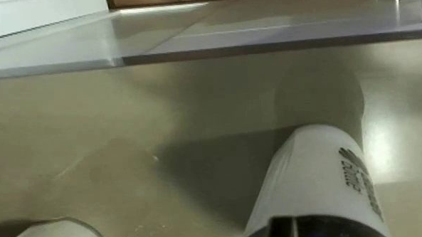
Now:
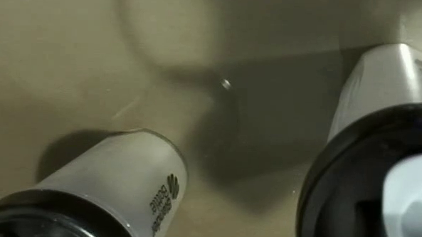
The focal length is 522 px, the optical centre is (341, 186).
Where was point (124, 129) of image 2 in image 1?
[47, 217]
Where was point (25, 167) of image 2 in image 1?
out of view
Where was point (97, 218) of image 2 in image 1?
out of view
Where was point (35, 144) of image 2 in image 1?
out of view
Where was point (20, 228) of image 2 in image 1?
out of view
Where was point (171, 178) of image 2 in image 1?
out of view
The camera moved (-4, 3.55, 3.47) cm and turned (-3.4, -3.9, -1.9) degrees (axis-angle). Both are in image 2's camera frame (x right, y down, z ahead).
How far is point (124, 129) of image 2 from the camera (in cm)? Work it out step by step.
Same point in image 1: (47, 217)
Lens distortion: small
Without the rotation = (47, 217) rotated by (3.4, 3.9, 1.9) degrees = (92, 177)
Parallax in y = 177 − 129 = 48 px
Pixels from centre = 177 − 186 = -9 px
Depth = (focal length × move down − pixels from centre × move ahead) ÷ parallax = (522 × 3.55 − (-9) × 3.47) ÷ 48 = (1853.1 − (-31.23)) ÷ 48 = 1884.33 ÷ 48 = 39.3 cm
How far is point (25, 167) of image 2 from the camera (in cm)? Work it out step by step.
Same point in image 1: out of view, so can't triangulate
Estimated depth ≈ 40.8 cm
